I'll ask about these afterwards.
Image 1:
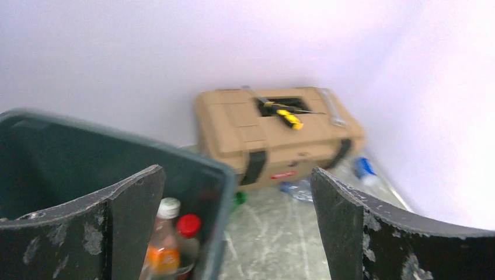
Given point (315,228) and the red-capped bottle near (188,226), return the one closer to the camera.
The red-capped bottle near (188,226).

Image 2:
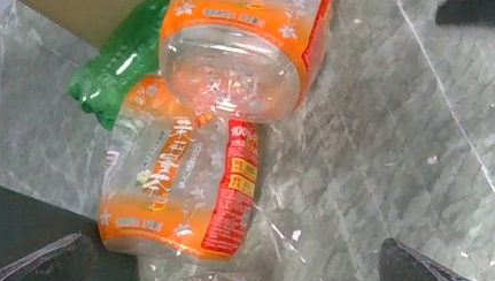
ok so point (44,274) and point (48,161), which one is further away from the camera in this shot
Point (48,161).

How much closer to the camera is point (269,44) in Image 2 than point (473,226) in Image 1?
40 centimeters.

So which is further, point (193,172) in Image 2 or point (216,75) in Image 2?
Point (193,172) in Image 2.

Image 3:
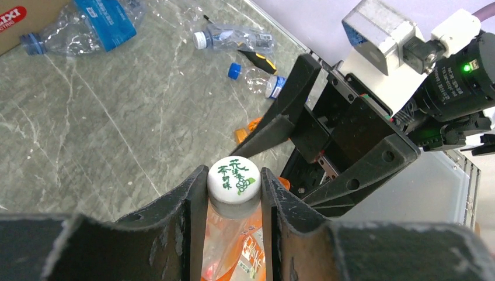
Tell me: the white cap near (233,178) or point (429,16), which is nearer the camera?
The white cap near (233,178).

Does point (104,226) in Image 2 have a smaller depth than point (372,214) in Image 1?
No.

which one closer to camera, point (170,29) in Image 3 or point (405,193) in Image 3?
Point (170,29) in Image 3.

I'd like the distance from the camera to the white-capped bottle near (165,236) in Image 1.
Approx. 38 centimeters.

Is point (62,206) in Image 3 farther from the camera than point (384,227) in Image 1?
Yes.

